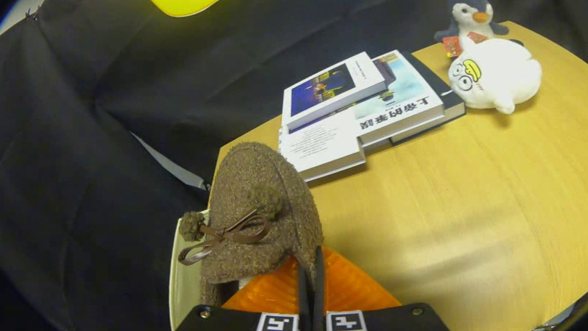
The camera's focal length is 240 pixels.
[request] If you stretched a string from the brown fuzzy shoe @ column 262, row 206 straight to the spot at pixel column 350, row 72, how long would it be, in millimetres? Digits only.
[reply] 442
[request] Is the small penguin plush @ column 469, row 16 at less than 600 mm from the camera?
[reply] Yes
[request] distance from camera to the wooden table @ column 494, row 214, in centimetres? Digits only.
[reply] 24.2
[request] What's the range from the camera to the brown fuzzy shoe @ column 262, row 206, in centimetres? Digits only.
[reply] 14.0
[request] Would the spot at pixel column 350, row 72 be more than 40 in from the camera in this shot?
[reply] No
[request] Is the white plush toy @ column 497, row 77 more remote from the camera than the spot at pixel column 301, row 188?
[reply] Yes
